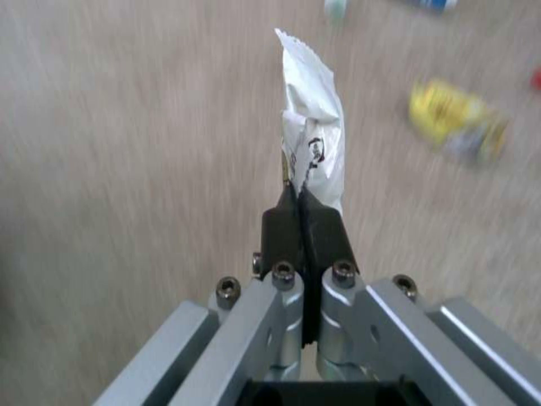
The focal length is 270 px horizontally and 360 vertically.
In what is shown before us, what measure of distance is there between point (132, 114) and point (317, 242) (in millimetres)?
312

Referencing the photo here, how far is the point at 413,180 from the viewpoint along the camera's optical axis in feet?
1.003

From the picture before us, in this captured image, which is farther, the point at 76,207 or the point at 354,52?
the point at 354,52

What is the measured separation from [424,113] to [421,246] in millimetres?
128

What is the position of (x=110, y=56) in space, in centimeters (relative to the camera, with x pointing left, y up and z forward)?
(22.7, 15.3, 37.8)

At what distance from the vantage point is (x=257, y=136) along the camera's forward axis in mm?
326

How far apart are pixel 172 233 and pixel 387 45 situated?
368mm

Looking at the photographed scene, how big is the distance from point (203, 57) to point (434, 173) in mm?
320

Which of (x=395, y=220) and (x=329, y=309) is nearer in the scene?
(x=329, y=309)

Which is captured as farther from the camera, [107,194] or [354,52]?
[354,52]

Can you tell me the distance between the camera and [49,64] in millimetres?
365

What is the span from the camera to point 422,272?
0.260 m

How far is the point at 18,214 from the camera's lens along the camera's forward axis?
0.879ft

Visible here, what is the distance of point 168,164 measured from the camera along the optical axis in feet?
1.002

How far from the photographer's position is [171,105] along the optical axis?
34.4 centimetres

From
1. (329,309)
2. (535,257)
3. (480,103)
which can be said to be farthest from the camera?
(480,103)

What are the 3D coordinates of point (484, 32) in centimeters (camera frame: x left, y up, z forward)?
(-34.2, 20.5, 43.3)

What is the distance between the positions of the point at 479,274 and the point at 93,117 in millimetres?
445

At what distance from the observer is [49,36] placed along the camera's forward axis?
390 millimetres

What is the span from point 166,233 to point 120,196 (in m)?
0.063

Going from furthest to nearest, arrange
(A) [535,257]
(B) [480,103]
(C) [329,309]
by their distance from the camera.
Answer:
(B) [480,103] → (A) [535,257] → (C) [329,309]

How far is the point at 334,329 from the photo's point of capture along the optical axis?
0.303 feet

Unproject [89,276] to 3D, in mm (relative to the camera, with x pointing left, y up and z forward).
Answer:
(167, -51, 247)
